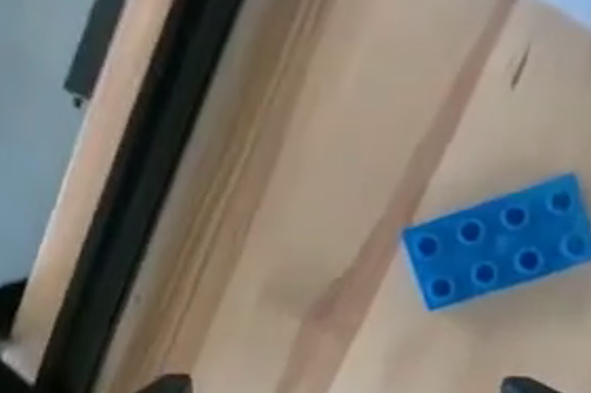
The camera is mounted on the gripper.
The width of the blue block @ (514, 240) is 3 centimeters.
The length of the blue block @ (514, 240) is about 6 centimeters.
